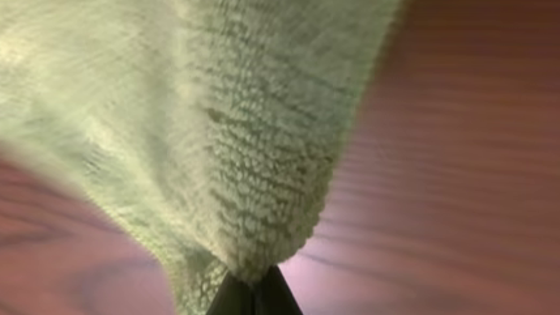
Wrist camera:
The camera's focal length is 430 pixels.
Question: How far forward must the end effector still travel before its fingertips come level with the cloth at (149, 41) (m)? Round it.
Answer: Roughly 0.09 meters.

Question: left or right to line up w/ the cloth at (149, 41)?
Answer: My answer: left.

